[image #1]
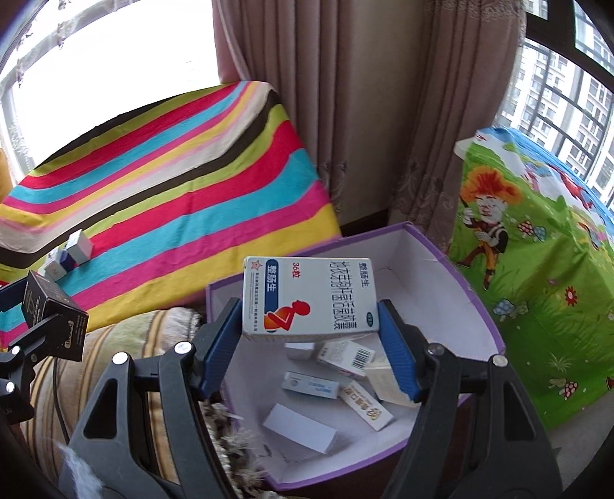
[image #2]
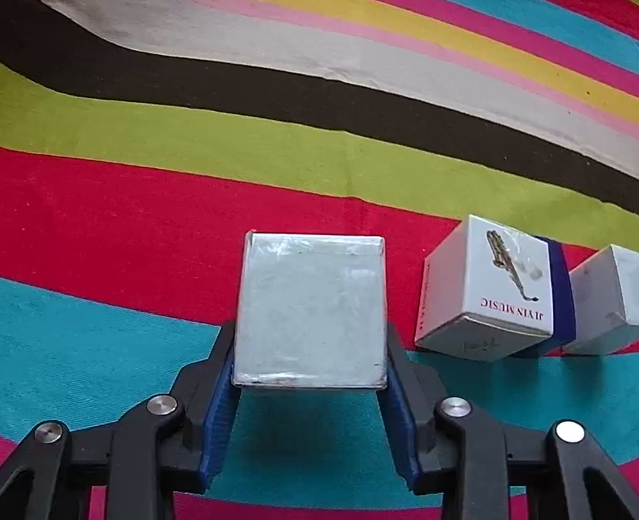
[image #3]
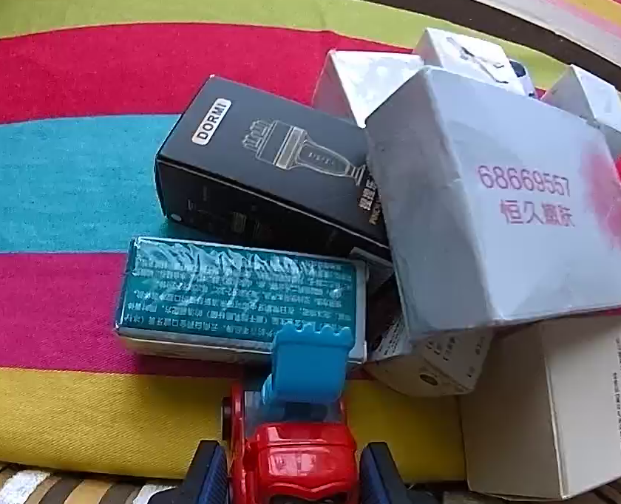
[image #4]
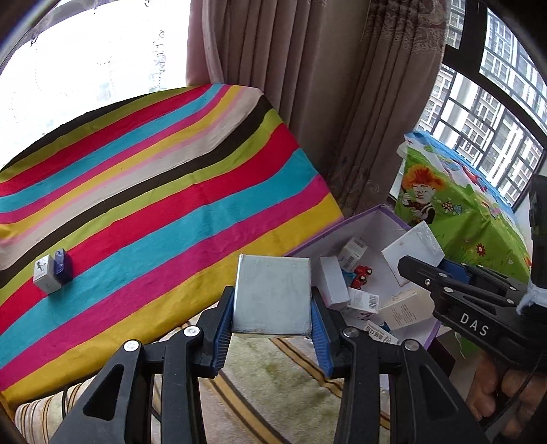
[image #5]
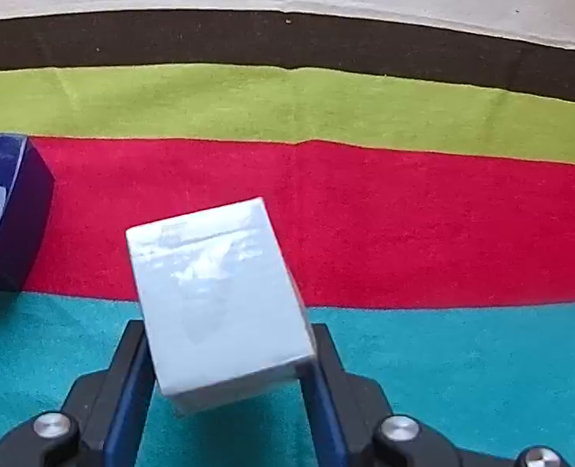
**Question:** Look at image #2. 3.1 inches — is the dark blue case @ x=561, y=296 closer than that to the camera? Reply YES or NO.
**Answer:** NO

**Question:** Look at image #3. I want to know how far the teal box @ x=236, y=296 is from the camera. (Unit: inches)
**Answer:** ~4.8 inches

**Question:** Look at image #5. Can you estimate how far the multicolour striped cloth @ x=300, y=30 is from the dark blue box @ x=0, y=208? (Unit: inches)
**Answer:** ~6.3 inches

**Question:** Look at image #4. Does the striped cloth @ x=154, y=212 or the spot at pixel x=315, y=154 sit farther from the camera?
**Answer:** the spot at pixel x=315, y=154

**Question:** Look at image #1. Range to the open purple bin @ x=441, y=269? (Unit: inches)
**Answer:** ~11.5 inches

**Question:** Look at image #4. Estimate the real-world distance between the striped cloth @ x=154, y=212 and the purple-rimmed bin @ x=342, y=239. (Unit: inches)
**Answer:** ~13.8 inches

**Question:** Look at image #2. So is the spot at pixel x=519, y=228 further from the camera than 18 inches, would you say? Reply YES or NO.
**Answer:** NO

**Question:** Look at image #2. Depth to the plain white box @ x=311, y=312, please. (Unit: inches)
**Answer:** ~4.1 inches

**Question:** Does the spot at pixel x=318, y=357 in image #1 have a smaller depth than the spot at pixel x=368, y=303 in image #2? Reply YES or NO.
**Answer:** NO

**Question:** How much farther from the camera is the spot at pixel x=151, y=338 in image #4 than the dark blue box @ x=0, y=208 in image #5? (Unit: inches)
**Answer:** 2.6 inches

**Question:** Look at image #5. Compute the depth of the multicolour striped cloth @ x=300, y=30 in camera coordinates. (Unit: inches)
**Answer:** ~8.7 inches

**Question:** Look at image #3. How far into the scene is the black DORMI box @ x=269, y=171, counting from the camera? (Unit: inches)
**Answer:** ~5.0 inches

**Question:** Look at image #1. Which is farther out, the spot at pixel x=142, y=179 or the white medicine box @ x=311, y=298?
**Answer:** the spot at pixel x=142, y=179

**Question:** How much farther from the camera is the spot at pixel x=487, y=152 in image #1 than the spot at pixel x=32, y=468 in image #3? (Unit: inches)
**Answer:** 9.4 inches

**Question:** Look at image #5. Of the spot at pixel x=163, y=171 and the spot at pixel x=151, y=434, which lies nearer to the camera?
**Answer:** the spot at pixel x=151, y=434

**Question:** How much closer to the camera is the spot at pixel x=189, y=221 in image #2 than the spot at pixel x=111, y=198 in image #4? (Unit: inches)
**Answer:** 6.7 inches

